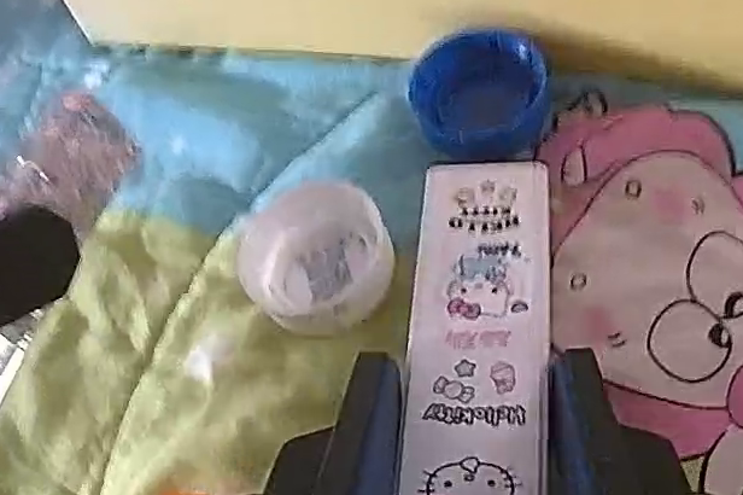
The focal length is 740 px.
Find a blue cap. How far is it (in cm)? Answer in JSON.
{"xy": [479, 88], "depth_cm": 16.8}
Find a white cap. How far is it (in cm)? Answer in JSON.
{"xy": [316, 257], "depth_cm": 14.4}
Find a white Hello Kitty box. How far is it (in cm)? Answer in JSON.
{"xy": [483, 366], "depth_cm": 12.0}
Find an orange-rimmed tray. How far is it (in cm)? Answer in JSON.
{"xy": [609, 16], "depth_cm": 15.5}
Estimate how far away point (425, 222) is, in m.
0.141
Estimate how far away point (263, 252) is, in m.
0.146
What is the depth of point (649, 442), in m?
0.095
